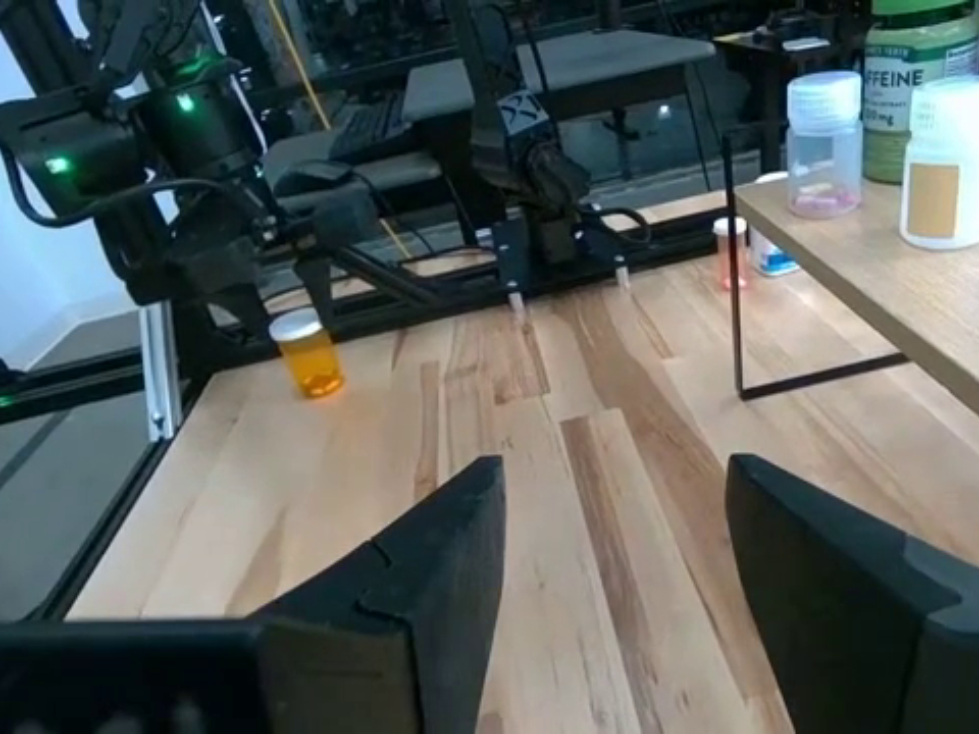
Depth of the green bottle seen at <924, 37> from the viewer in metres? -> 0.292 metres
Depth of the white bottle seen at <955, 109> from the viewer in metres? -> 0.245 metres
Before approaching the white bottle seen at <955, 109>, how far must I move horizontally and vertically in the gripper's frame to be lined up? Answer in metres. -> 0.135 metres right, then 0.061 metres up
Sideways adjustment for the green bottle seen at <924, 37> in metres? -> 0.149 metres right
